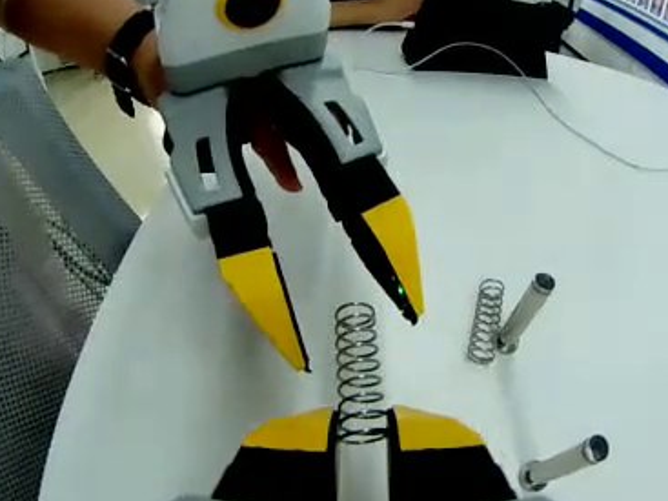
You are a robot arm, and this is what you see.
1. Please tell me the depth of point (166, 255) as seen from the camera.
It's roughly 246 mm from the lens.
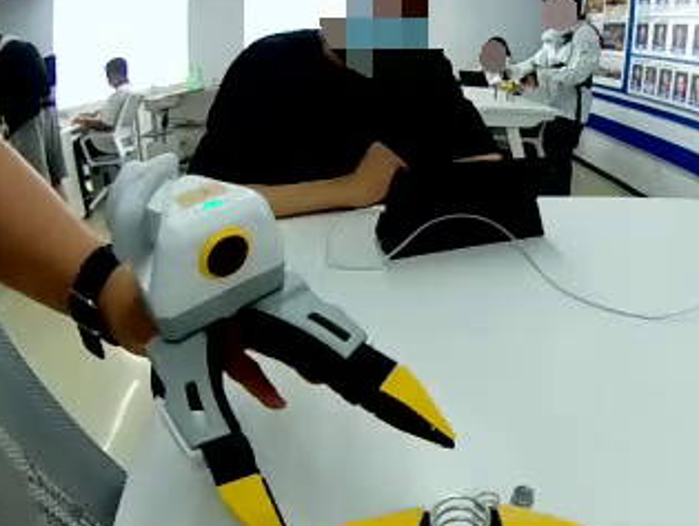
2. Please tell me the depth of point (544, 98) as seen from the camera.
It's roughly 2299 mm from the lens.
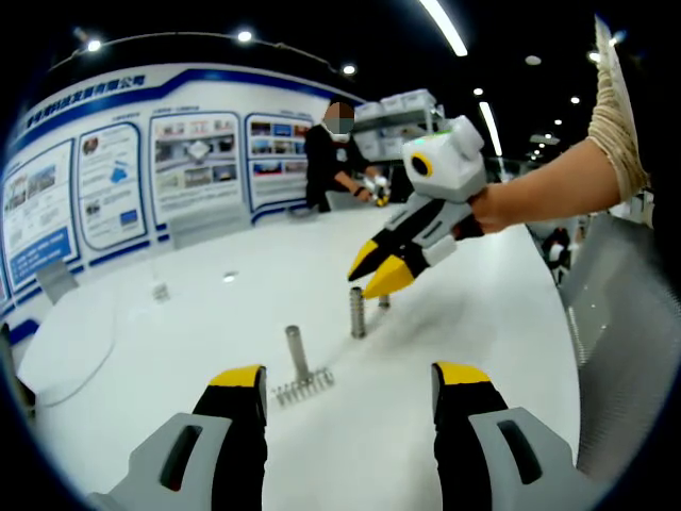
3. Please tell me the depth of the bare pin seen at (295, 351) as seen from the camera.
It's roughly 167 mm from the lens.
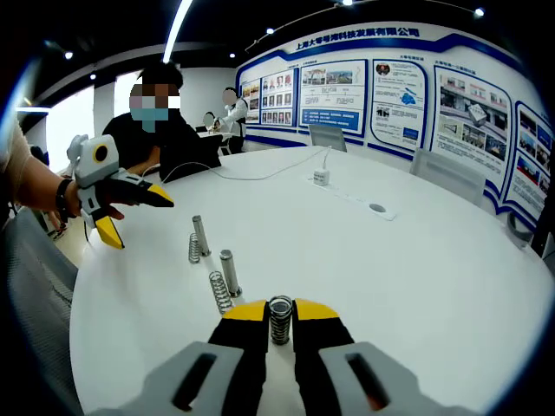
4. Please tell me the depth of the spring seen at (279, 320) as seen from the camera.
It's roughly 108 mm from the lens.
